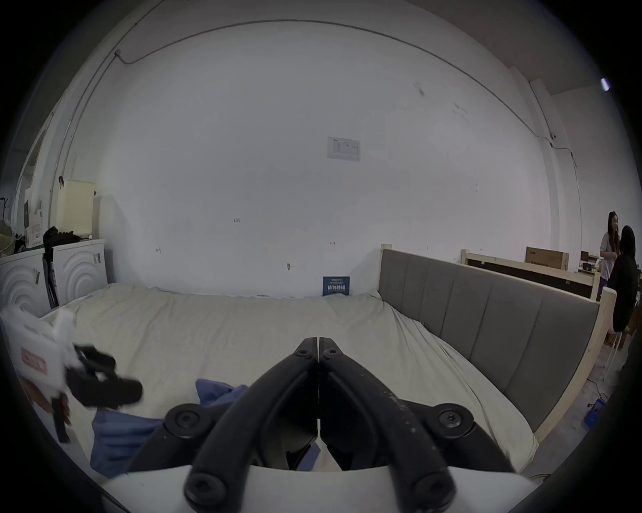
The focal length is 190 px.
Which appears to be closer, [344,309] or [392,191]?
[344,309]

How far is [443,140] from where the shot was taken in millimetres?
1220

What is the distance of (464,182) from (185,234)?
2.255 meters

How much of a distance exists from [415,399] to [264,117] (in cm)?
160.5

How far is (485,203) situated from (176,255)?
2656 mm

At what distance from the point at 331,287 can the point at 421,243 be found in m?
0.745

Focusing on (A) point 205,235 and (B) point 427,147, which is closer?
(A) point 205,235

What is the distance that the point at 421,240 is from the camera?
1.293 meters

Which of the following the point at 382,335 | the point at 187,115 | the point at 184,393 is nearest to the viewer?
the point at 184,393

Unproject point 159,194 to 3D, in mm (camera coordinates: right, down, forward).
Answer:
(-1167, -452, 997)

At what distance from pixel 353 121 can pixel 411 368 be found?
1451 millimetres

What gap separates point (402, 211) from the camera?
4.092 ft

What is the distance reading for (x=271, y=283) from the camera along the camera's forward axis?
46.68 inches

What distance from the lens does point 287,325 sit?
750mm

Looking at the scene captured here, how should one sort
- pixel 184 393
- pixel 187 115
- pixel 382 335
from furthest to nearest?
pixel 187 115 → pixel 382 335 → pixel 184 393

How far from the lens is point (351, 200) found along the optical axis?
46.93 inches

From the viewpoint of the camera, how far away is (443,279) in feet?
1.918

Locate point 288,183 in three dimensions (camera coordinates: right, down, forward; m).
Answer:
(-0.204, -0.462, 1.126)

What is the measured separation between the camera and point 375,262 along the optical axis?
4.142 ft

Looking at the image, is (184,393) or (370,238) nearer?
(184,393)

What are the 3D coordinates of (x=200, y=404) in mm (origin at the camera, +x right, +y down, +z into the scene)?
(-281, 344, 293)

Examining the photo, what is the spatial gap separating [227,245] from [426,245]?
140.9 cm

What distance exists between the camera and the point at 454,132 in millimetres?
1223
